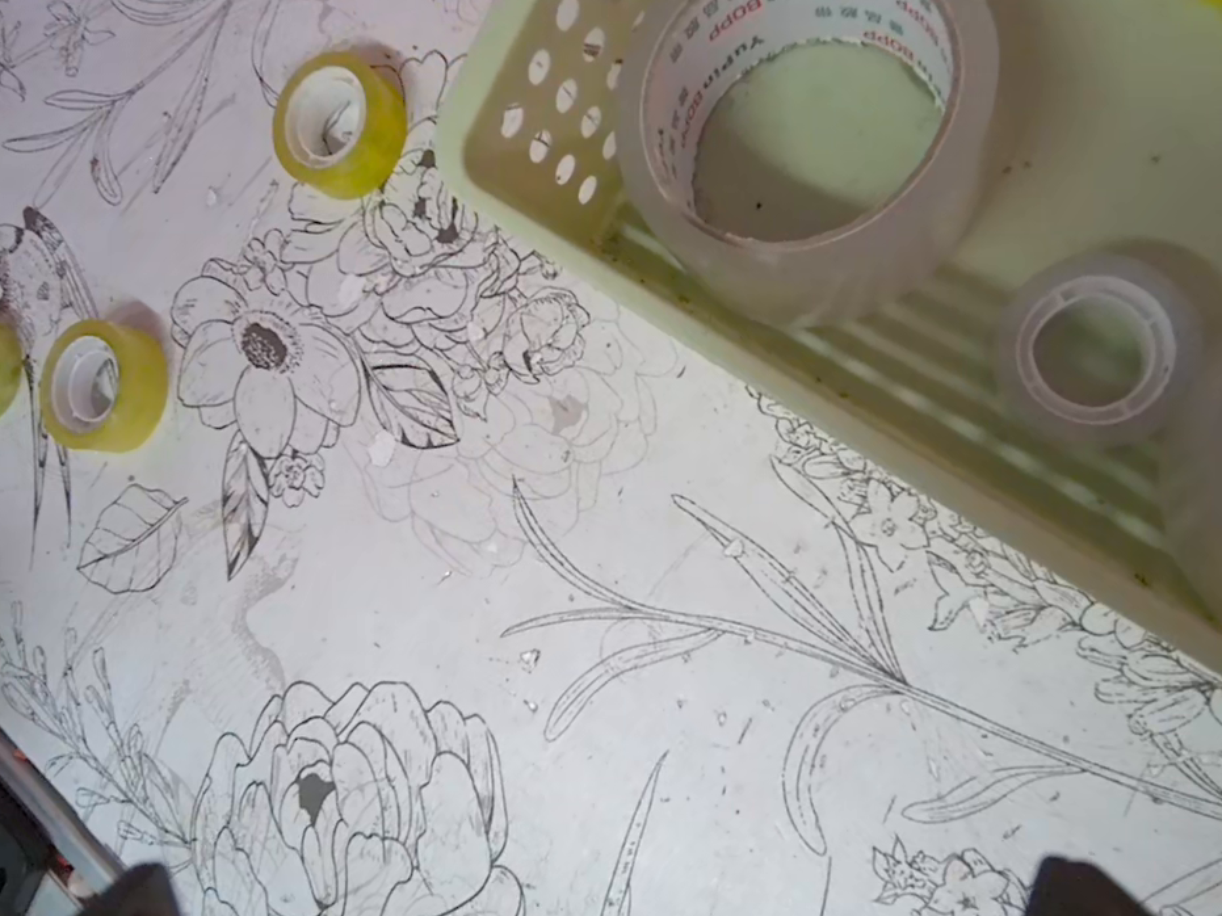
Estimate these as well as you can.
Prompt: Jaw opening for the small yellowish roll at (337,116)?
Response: 5.0 cm

